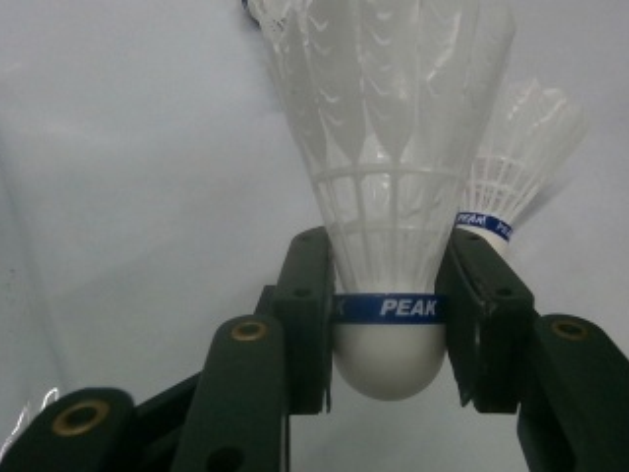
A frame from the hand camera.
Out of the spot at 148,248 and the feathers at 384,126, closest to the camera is the feathers at 384,126.
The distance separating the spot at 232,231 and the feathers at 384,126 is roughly 12.6 centimetres.
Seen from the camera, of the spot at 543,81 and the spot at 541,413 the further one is the spot at 543,81.
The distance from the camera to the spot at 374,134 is 7.1 centimetres.
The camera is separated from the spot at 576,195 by 22.4 centimetres.
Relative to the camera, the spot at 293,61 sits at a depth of 7.5 centimetres.
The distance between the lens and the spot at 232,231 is 18.6 centimetres.
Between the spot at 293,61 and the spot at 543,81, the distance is 25.0 centimetres.
